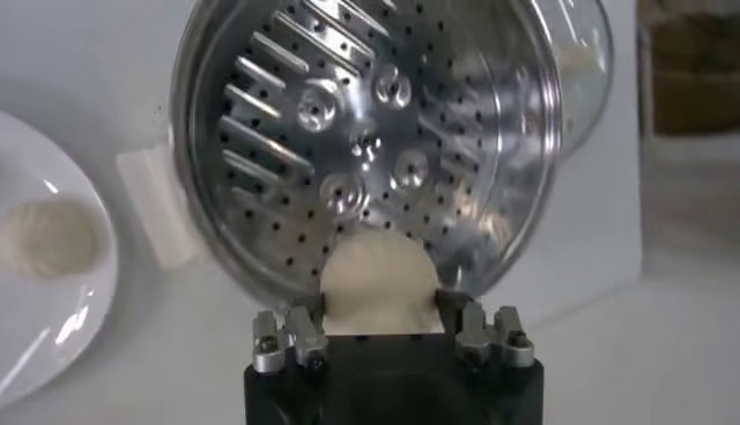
(1) Need the closer of the spot at pixel (609, 222) and the spot at pixel (30, 206) to the camera.
Solution: spot at pixel (30, 206)
(2) I need the actual distance from the spot at pixel (680, 304) to the spot at pixel (615, 27), not the on-screen one. Give it in centimeters.
Solution: 46.7
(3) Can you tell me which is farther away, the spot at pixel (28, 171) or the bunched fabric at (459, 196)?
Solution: no bunched fabric visible
(4) Do you see a bun anywhere?
Solution: yep
